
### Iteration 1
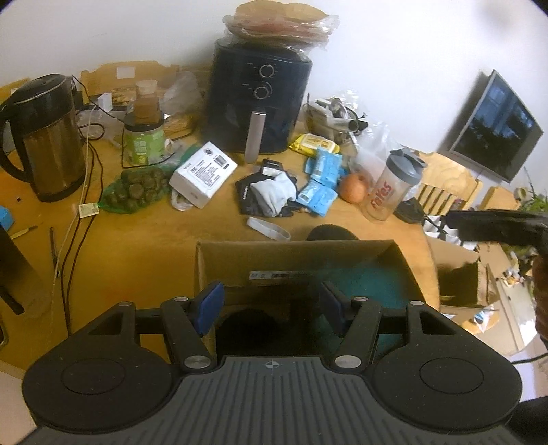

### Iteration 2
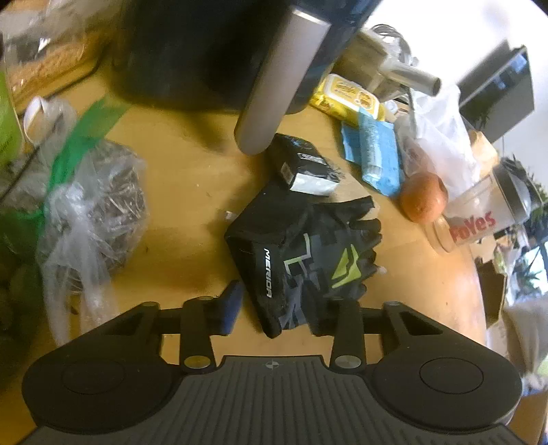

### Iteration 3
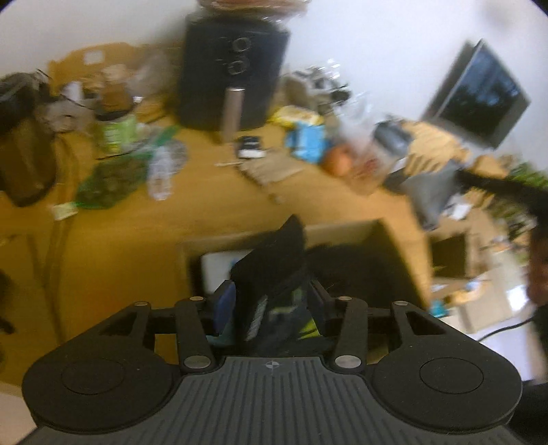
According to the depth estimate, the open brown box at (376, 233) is 305 millimeters from the camera.
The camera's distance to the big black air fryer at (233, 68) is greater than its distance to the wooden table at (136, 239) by 57 millimeters.
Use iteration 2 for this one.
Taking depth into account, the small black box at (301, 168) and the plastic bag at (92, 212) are 163 millimeters apart.
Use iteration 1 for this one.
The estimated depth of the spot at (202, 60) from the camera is 719 millimeters.
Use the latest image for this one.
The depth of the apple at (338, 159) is 546 millimeters.
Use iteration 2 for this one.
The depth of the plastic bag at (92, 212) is 134 millimeters.
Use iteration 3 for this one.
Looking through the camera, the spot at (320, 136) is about 602 millimeters away.
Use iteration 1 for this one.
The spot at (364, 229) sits 561 millimeters from the camera.
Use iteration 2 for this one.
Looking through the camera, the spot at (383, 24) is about 297 millimeters away.
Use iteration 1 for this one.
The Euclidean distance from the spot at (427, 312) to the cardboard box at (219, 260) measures 218 millimeters.
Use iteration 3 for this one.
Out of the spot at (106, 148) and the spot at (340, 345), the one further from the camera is the spot at (106, 148).
